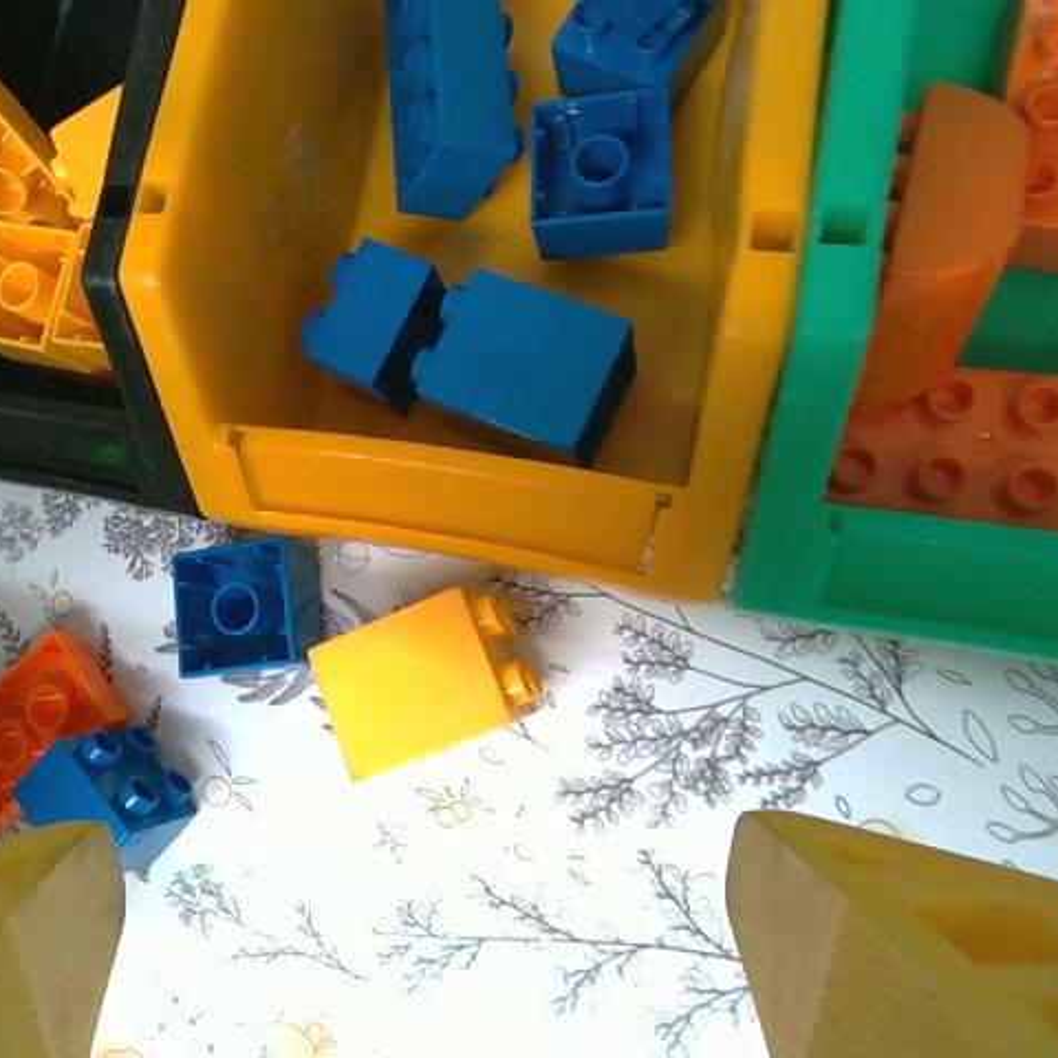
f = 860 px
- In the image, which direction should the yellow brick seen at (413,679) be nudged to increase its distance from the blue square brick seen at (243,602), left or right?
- right
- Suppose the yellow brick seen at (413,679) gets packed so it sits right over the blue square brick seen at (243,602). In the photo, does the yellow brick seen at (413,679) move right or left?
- left
